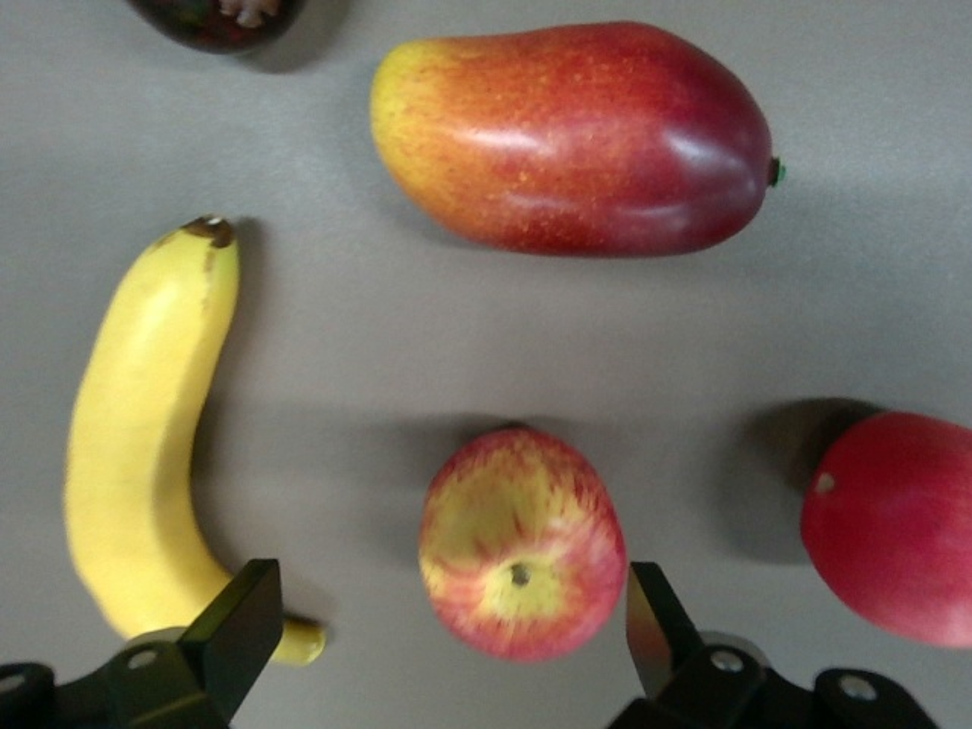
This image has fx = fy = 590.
From the fingertips, how far forward (along the gripper axis) is the banana in meters? Round it. Number only.

0.06

How far into the scene is the apple near column 521, row 542, counting from the camera in meters? Round it. Number only.

0.18

What two moves in the plane normal to the approach direction would put the TCP in line with the apple near column 521, row 542 in meters? Round it. Number only. Positive means left and up.

-0.02, 0.01

The banana: left or right of the hand?

left

